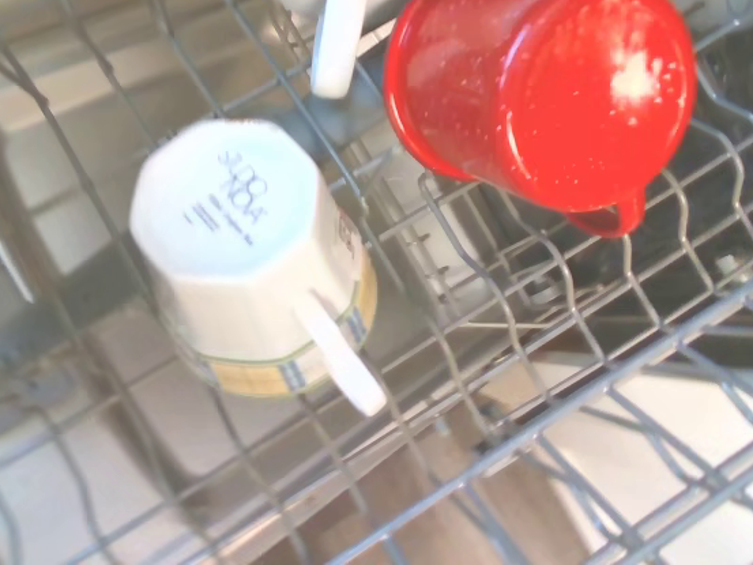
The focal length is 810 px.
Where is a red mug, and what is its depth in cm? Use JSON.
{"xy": [541, 83], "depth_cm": 26.2}
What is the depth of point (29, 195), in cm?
62.6
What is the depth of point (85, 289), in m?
0.352
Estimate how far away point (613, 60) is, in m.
0.268
